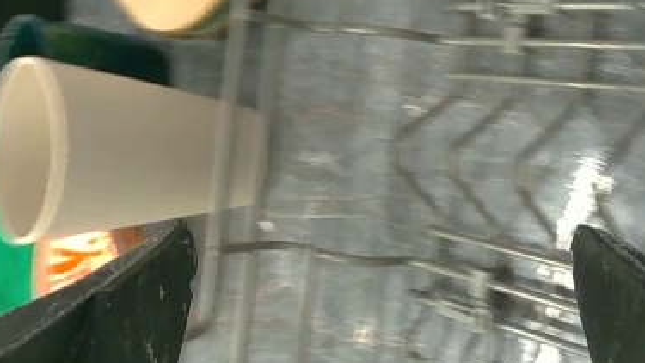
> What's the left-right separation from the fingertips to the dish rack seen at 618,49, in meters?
Around 0.089 meters to the right.
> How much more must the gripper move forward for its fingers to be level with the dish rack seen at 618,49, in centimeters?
About 11.4 centimeters, forward only.
